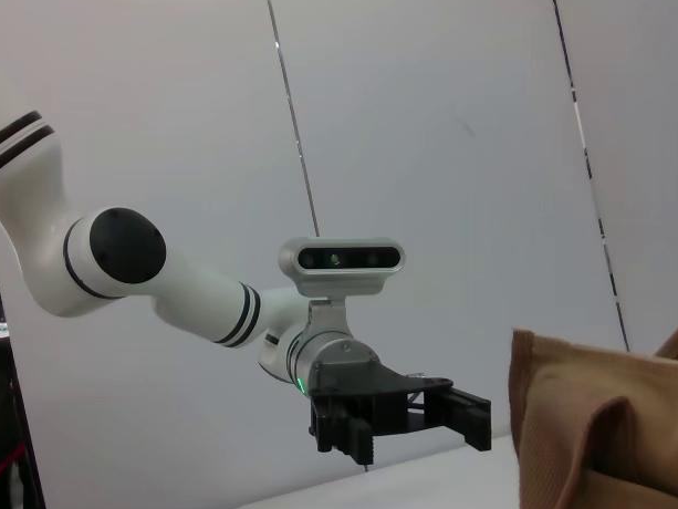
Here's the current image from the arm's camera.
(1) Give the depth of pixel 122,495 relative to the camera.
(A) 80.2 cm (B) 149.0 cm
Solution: A
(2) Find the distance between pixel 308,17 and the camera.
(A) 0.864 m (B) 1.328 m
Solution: A
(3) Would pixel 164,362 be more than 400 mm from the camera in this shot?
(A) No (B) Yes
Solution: B
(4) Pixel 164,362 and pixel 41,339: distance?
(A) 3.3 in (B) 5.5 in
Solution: B
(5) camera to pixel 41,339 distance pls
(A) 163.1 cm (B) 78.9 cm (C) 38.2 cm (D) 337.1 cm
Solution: B
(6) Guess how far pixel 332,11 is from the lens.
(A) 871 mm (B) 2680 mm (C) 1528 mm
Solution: A
